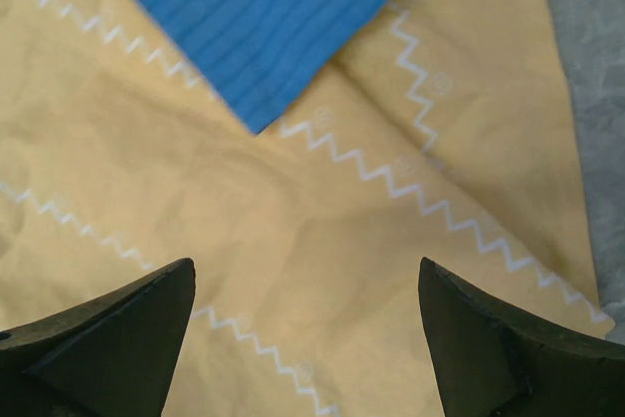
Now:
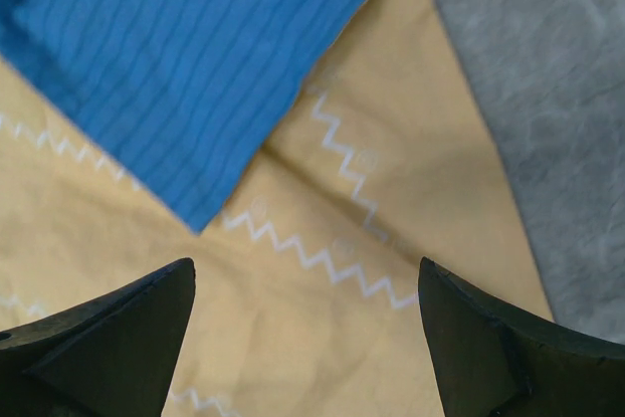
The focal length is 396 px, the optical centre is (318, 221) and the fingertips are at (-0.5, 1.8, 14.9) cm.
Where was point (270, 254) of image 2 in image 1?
[327, 165]
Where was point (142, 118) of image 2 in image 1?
[212, 8]
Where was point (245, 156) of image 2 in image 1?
[318, 60]
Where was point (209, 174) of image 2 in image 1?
[275, 76]
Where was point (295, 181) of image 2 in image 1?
[361, 97]
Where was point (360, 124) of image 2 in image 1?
[437, 46]
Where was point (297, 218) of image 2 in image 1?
[361, 132]
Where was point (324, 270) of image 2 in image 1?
[383, 185]
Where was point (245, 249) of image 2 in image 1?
[300, 158]
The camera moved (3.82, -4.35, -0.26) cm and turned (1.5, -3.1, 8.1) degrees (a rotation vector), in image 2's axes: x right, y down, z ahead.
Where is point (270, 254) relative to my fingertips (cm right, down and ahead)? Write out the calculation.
Same point in image 1: (327, 165)
Lens distortion: small
Corrected for the turn = (327, 165) rotated by (-1.5, 3.1, -8.1) degrees = (341, 173)
Shift in y = 173 - 254 = -81 px
Pixels from centre = 173 - 221 = -48 px
Depth = (focal length * move down - pixels from centre * move ahead) / shift = (396 * (-4.35) - (-48) * (-0.26)) / (-81) = (-1722.6 - 12.48) / (-81) = -1735.08 / (-81) = 21.4 cm
Right of the camera = (x - centre x) * depth / focal length = (270 - 318) * 21.4 / 396 = -2.6 cm
Down from the camera = (y - centre y) * depth / focal length = (254 - 221) * 21.4 / 396 = 1.8 cm
Offset = (right, down, depth) - fingertips = (-2.6, 1.8, 21.4) - (-0.5, 1.8, 14.9) = (-2.1, 0.0, 6.5) cm
Between the fingers? no
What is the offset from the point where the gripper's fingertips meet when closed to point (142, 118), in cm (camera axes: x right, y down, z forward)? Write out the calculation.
Same point in image 1: (212, 8)
Lens distortion: small
Corrected for the turn = (212, 8) rotated by (-1.5, 3.1, -8.1) degrees = (209, 39)
Shift in y = 39 - 118 = -79 px
Pixels from centre = 39 - 221 = -182 px
Depth = (focal length * move down - pixels from centre * move ahead) / shift = (396 * (-4.35) - (-182) * (-0.26)) / (-79) = (-1722.6 - 47.32) / (-79) = -1769.92 / (-79) = 22.4 cm
Right of the camera: about -10.1 cm
Down from the camera: about -5.9 cm
Offset = (right, down, depth) - fingertips = (-10.1, -5.9, 22.4) - (-0.5, 1.8, 14.9) = (-9.6, -7.7, 7.5) cm
Between the fingers? no
